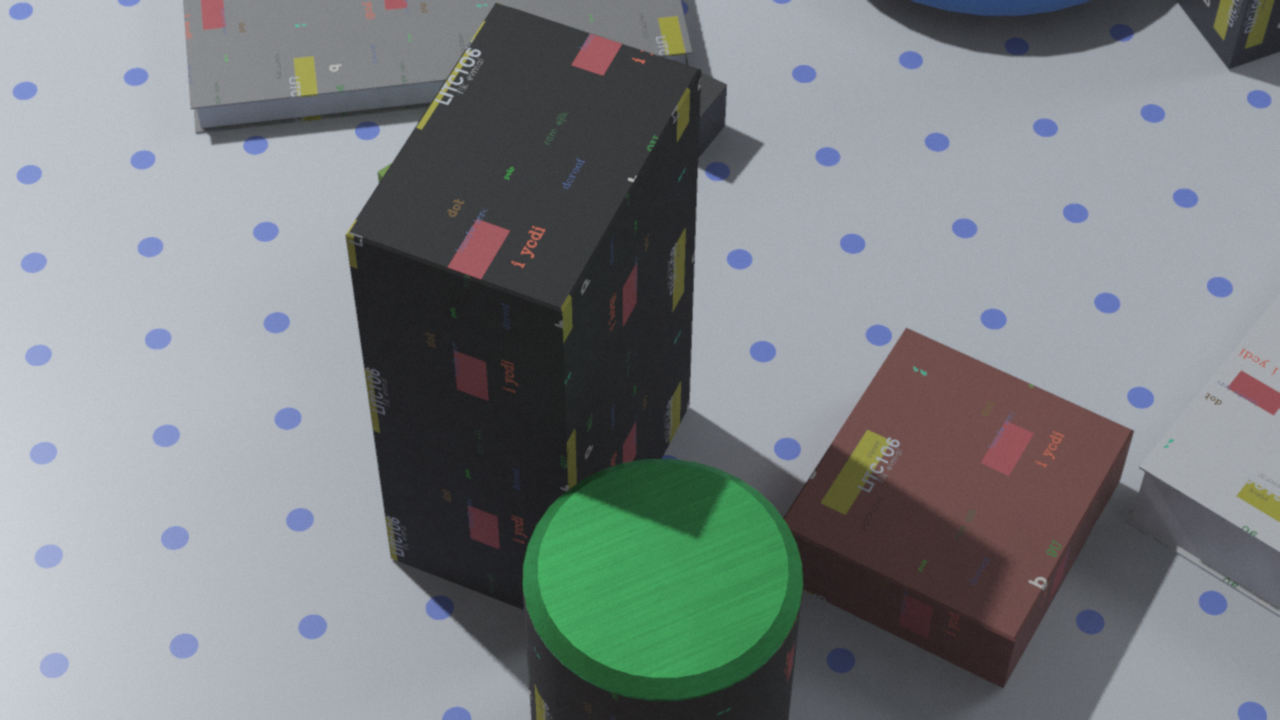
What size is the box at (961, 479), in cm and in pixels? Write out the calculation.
Real span ≈ 9.1 cm
Edge pixels: (886, 630), (1013, 376)
Apparent span = √((1013 - 886)² + (630 - 376)²) = 284 px
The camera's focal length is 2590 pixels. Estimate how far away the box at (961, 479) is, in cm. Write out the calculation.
Depth = focal length · real span / apparent span = 2590 · 9.1 / 284 = 83.0 cm
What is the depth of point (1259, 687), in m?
0.79
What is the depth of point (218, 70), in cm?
91.2
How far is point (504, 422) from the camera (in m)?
0.72
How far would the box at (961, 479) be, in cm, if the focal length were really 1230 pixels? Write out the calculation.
Depth = focal length · real span / apparent span = 1230 · 9.1 / 284 = 39.4 cm
